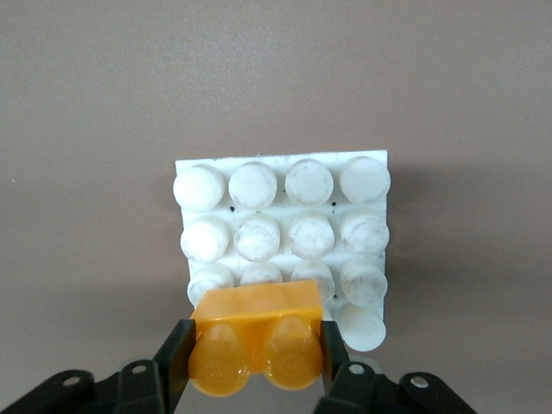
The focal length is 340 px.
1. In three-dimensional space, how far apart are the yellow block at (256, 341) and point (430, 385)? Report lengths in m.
Around 0.077m
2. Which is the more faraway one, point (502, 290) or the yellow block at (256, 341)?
Point (502, 290)
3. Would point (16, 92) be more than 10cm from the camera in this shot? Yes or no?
Yes
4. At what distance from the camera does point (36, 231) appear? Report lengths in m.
Around 0.220m
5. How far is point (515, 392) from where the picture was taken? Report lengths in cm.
Around 24.1cm
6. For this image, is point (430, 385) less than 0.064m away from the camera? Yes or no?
No
